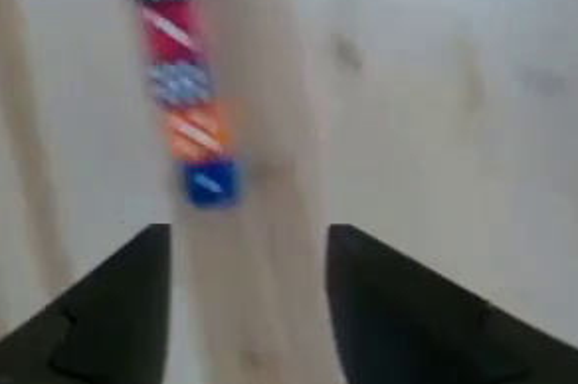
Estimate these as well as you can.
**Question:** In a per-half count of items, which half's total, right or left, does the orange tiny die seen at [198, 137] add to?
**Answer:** left

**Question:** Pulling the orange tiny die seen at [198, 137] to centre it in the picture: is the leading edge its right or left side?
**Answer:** right

